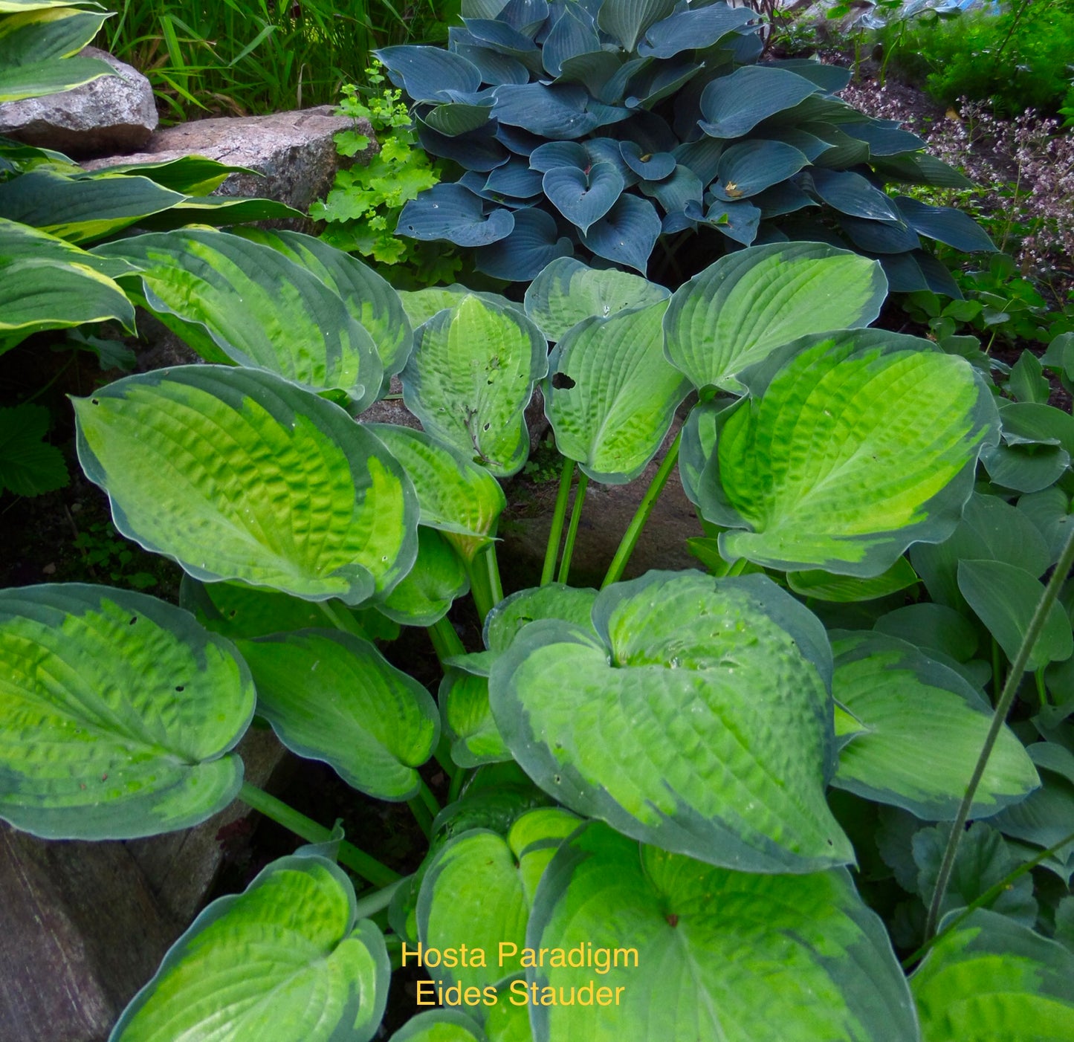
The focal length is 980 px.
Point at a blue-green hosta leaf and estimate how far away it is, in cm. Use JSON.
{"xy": [698, 710], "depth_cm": 53.2}
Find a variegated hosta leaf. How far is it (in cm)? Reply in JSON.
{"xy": [709, 950], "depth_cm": 54.8}
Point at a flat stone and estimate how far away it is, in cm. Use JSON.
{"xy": [262, 151], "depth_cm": 132.0}
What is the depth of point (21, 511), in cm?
101.0
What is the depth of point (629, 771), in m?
0.523
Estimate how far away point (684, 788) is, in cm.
51.3
